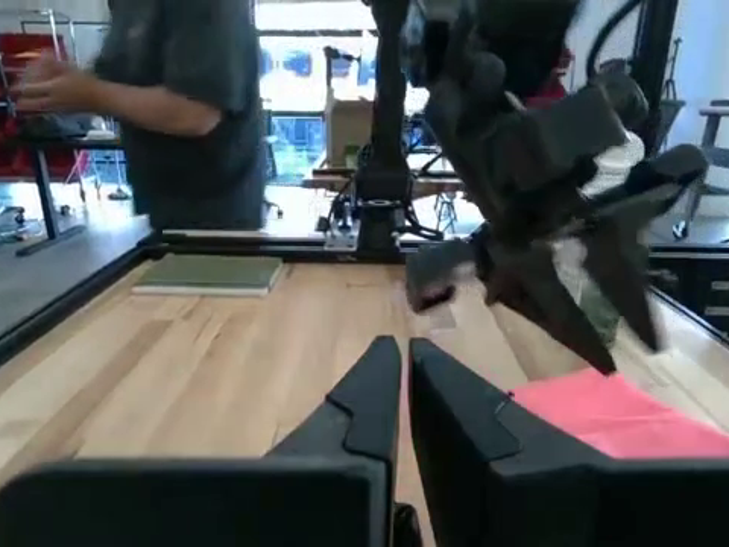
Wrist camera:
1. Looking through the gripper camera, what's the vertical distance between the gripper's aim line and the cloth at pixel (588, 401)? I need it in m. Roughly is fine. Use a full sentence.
Aligning the fingers with the cloth at pixel (588, 401), as seen in the wrist camera, takes a vertical move of 0.18m down.
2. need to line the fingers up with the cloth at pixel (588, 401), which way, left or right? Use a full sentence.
To reach the cloth at pixel (588, 401), the hand has to go right.
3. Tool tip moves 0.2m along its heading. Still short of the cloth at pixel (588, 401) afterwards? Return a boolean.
True
